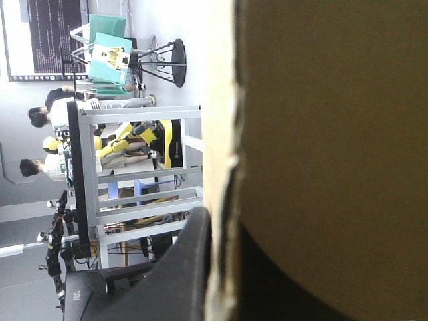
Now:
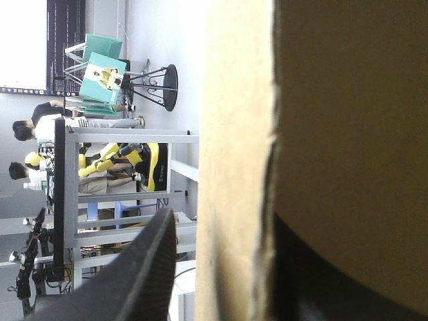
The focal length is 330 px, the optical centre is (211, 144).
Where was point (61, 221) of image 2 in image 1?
[83, 201]
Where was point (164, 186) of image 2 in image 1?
[180, 162]
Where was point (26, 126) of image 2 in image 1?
[40, 113]
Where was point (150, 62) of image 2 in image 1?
[156, 38]
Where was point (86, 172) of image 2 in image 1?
[103, 154]
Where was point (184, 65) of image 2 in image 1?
[191, 39]
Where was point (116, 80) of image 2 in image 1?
[124, 59]
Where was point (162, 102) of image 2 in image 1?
[171, 79]
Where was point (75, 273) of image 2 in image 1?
[101, 250]
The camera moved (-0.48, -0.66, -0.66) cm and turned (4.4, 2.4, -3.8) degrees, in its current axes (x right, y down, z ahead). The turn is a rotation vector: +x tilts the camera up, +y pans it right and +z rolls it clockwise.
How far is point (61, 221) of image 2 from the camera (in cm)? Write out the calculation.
Same point in image 1: (83, 201)
Lens distortion: small
Without the rotation = (83, 201) rotated by (-4.4, -2.4, 3.8) degrees = (60, 219)
Disparity in y = 219 - 221 = -2 px, too small to triangulate
Depth ~ 166.2 cm
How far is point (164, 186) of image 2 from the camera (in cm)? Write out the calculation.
Same point in image 1: (180, 162)
Lens distortion: small
Without the rotation = (180, 162) rotated by (-4.4, -2.4, 3.8) degrees = (164, 185)
Disparity in y = 185 - 186 = -1 px, too small to triangulate
Depth ~ 345.0 cm
